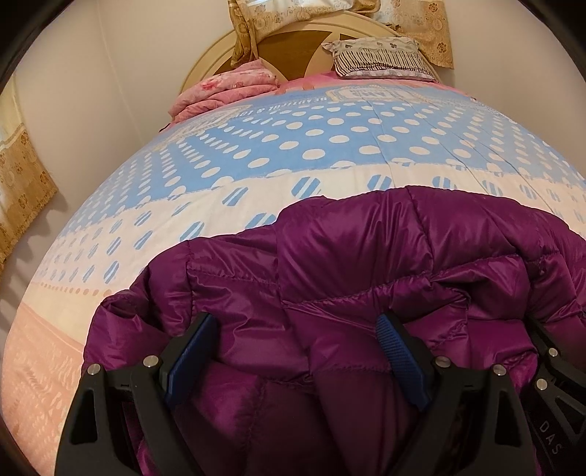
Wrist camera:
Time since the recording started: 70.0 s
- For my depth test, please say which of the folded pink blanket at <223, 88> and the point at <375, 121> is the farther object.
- The folded pink blanket at <223, 88> is the farther one.
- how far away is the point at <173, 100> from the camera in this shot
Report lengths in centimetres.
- Close to 123.2 centimeters.
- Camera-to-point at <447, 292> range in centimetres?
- I'd say 8.7 centimeters.
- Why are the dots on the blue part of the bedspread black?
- They're actually white.
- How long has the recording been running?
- The recording has been running for 70.0 seconds.
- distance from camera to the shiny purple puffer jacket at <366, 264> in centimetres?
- The shiny purple puffer jacket at <366, 264> sits about 10.1 centimeters away.
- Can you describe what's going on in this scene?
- A gripper with dark jaws and blue pads is positioned over a shiny purple quilted item lying on a bed. The bed has a blue, cream and peach cover with dots and stripes, and folded pink bedding sits near the curved headboard. Gold-toned curtains hang at the left and behind the bed.
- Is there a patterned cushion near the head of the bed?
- Yes, there is.
